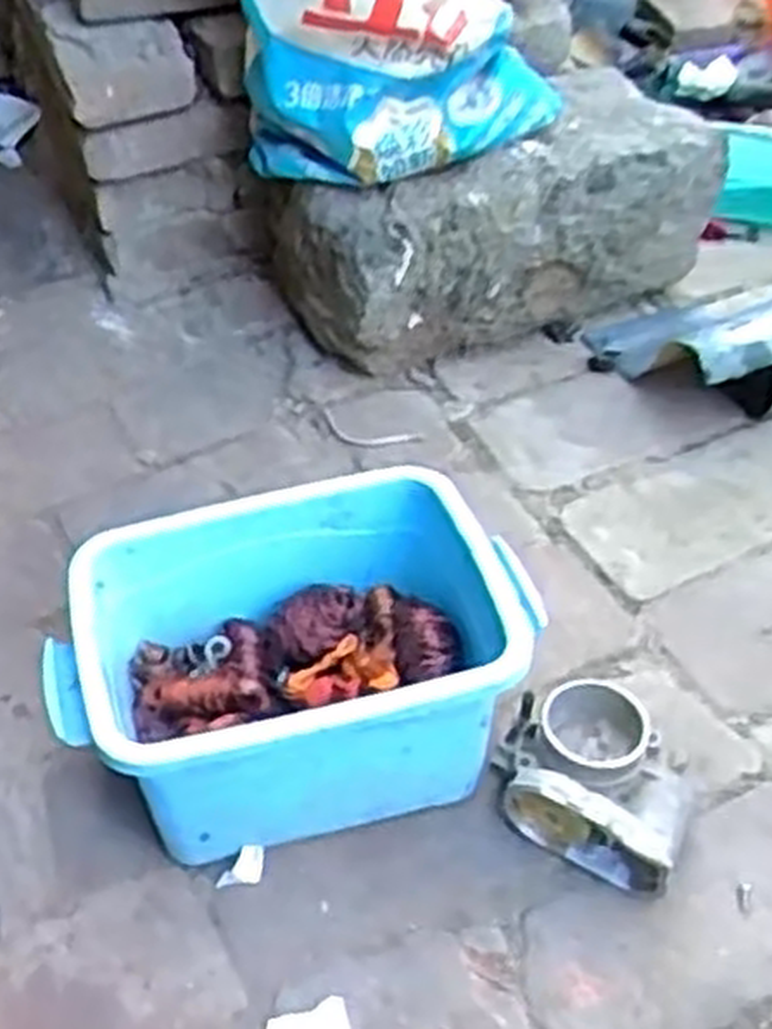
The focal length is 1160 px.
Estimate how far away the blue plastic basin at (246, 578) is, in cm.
76.2
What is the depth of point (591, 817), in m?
0.714
